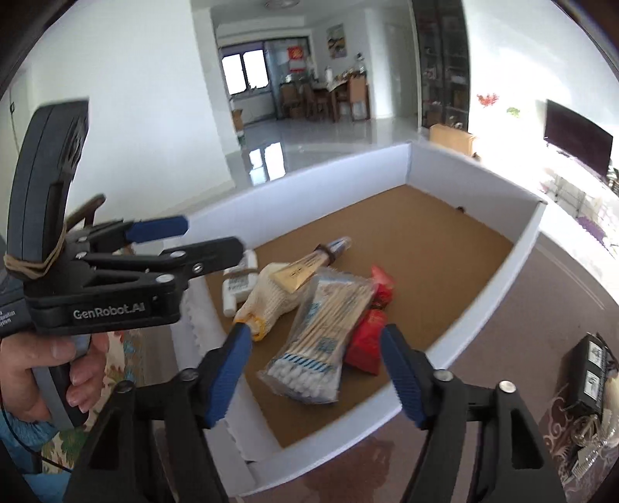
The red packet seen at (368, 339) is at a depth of 8.2 inches.
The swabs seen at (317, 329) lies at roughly 8.0 inches from the camera.
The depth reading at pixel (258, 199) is 12.6 inches.
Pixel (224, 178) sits 74.2 inches from the camera.
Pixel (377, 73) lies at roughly 117.3 inches from the camera.
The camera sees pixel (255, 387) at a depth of 8.5 inches.
